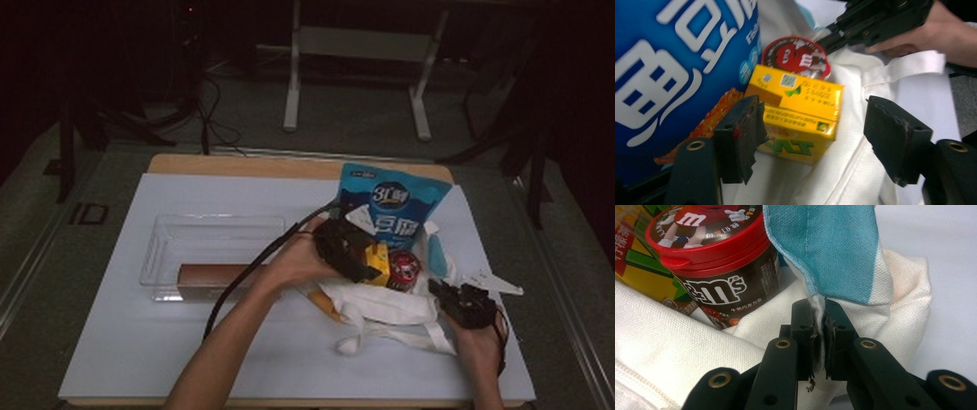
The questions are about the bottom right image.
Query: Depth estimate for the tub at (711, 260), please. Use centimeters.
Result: Approximately 8.5cm.
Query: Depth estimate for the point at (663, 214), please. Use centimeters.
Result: Approximately 10.0cm.
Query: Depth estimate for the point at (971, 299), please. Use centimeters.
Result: Approximately 14.4cm.
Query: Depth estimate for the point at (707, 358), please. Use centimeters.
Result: Approximately 10.0cm.
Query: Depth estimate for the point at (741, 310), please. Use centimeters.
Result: Approximately 11.5cm.
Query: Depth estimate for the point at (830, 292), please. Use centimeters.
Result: Approximately 9.5cm.
